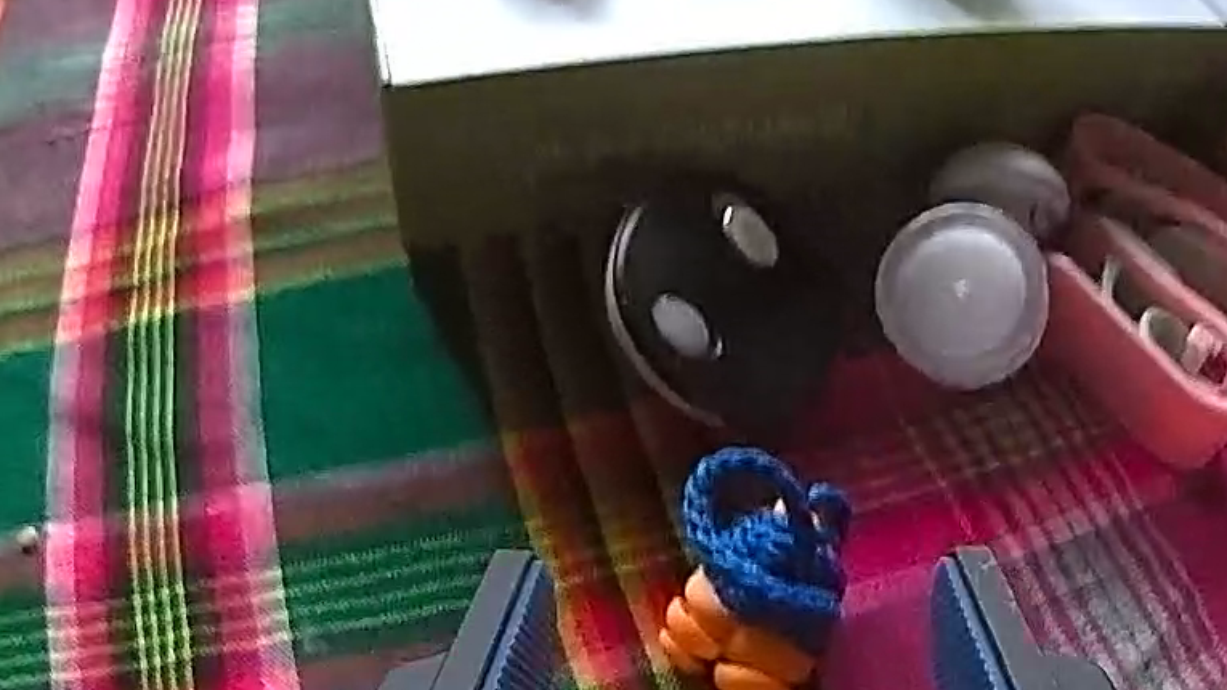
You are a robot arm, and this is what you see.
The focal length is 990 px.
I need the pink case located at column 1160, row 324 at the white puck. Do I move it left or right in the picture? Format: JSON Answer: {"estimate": "left"}
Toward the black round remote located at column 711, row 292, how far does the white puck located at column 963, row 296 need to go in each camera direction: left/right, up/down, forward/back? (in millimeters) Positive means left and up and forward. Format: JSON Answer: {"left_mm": 38, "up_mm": 0, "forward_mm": -5}
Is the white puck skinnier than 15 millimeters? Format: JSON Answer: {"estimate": false}
